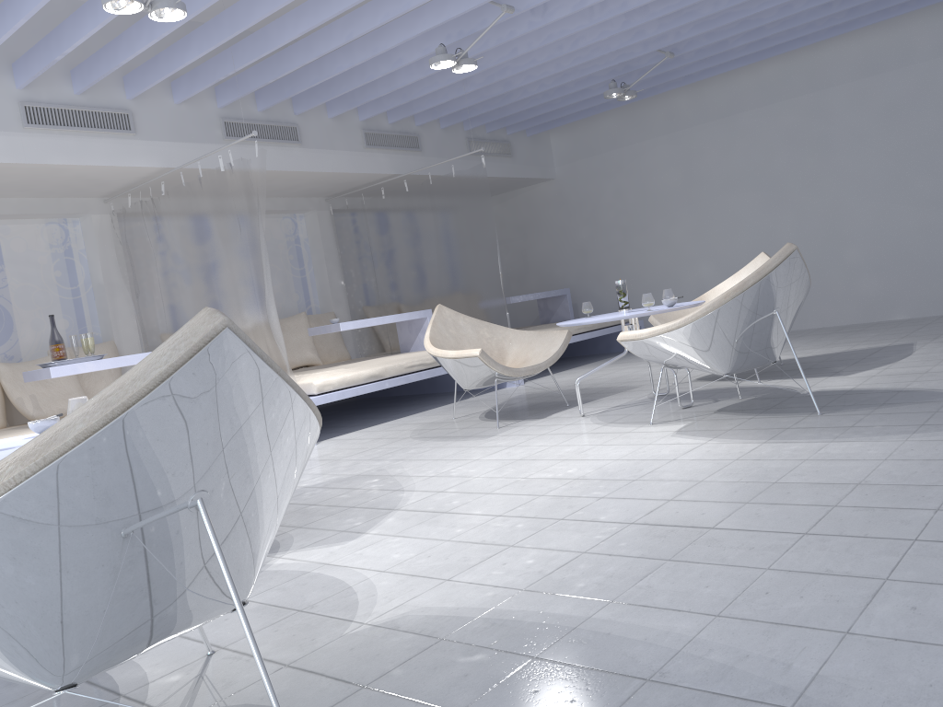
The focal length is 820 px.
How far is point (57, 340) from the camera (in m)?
4.974
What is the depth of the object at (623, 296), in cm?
460.4
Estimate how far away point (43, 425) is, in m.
2.318
